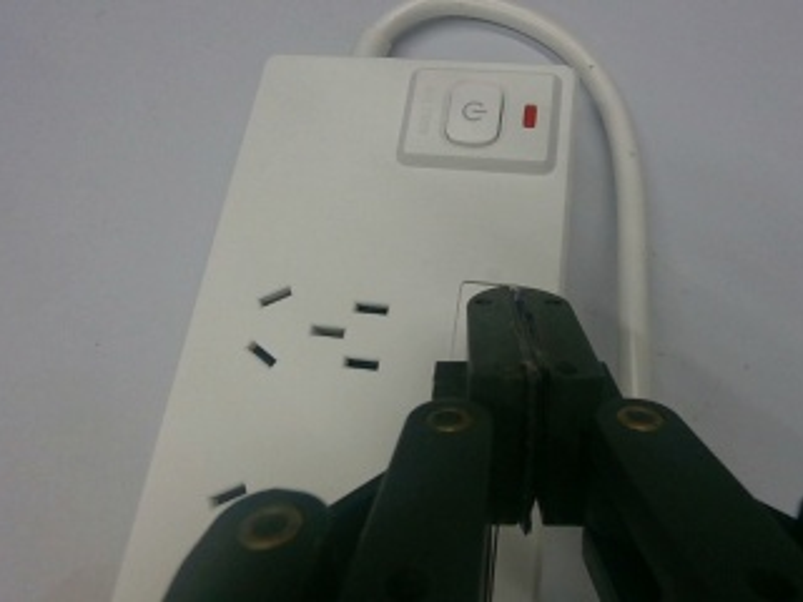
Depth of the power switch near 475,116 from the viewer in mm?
Approx. 134 mm.
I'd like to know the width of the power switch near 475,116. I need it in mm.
Approx. 13 mm.
